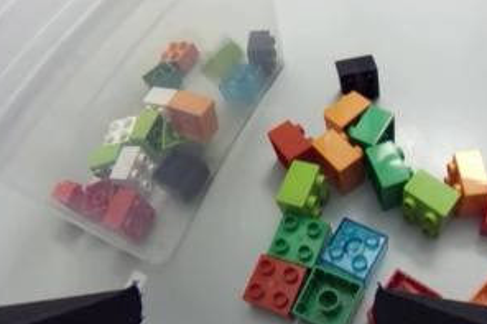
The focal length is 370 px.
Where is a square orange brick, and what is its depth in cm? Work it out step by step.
Pixel: (339, 155)
Endpoints: (324, 134), (357, 183)
Span in the image = √((357 - 324)² + (183 - 134)²) = 59 px
True span ≈ 4.0 cm
Depth = focal length · true span / span in the image = 370 · 4.0 / 59 = 25.1 cm
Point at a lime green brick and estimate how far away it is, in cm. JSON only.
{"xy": [430, 196], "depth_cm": 20.3}
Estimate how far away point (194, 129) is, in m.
0.250
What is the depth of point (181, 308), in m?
0.251
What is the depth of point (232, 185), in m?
0.289
